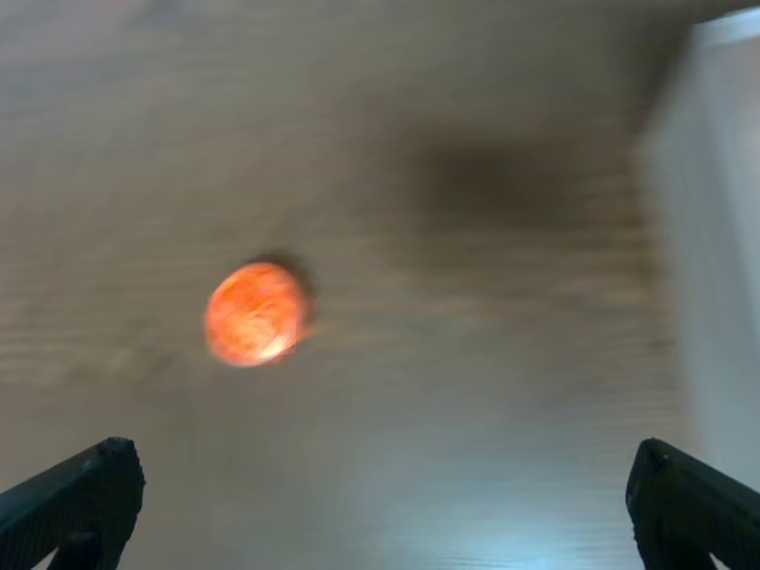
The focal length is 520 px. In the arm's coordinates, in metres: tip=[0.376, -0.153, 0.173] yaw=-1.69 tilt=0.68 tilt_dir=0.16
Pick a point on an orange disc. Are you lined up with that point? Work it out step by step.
Orange disc: at (254, 319)
Where the gripper would land if lowered vertically: (448, 417)
Error right in the image ~ -0.102 m
Error up in the image ~ 0.050 m
Image right, in the arm's axes = (cos(yaw), sin(yaw)) = (cos(-1.69), sin(-1.69)) = (-0.119, -0.993)
Image up, in the arm's axes = (-sin(yaw), cos(yaw)) = (0.993, -0.119)
Move = error right * image right + error up * image up = -0.102 * (-0.119, -0.993) + 0.050 * (0.993, -0.119) = (0.062, 0.095) m
Target = tip + move = (0.376, -0.153) + (0.062, 0.095) = (0.438, -0.058) m
Length of the move = sqrt(0.062**2 + 0.095**2) = 0.113 m
Lined up (within 0.02 m)? 0.113 >= 0.02, so no
